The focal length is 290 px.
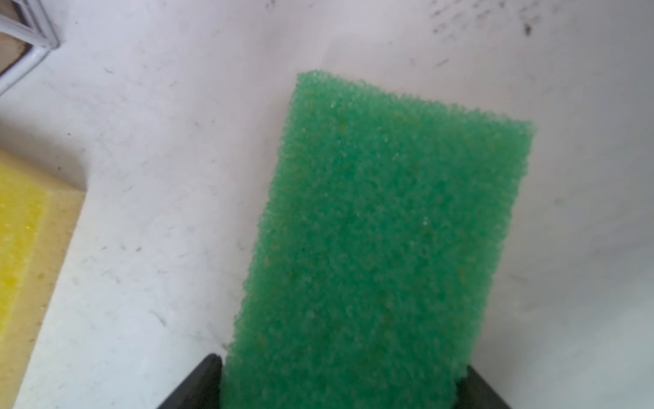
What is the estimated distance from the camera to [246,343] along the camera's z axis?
3.19 inches

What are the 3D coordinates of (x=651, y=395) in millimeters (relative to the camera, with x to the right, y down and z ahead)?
(101, 56, 88)

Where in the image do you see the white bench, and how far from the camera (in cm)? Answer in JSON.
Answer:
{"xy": [592, 172], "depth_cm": 9.0}

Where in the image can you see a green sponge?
(387, 225)

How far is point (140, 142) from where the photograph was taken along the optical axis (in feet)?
0.386

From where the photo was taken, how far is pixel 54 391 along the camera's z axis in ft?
0.415

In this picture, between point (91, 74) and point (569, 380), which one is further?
point (91, 74)

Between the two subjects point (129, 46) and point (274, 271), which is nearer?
point (274, 271)

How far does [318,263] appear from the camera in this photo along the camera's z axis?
0.079 metres

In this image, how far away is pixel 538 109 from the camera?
0.092 m

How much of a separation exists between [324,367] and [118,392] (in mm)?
101

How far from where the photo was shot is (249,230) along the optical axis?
0.362ft

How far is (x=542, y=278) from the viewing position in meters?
0.093

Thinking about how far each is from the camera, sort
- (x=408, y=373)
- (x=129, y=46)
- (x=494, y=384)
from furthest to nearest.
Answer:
(x=129, y=46), (x=494, y=384), (x=408, y=373)

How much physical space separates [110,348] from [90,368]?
0.043ft

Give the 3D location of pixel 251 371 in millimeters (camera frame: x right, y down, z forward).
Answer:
(-21, 43, 80)

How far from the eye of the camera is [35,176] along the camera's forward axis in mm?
113

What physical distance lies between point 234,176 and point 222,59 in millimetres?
42

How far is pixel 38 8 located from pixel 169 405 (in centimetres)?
15.7
